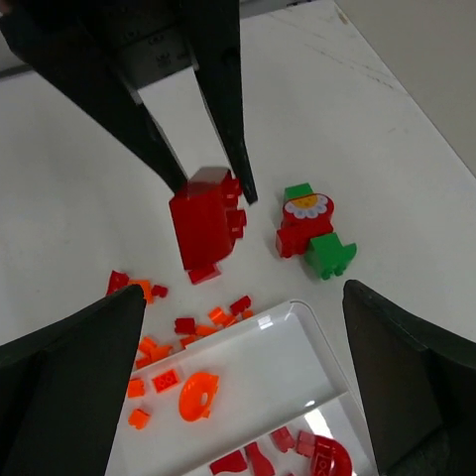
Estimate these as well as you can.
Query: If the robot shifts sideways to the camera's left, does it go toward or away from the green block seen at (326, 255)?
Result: Away from
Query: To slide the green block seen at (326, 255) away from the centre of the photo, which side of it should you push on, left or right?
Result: Left
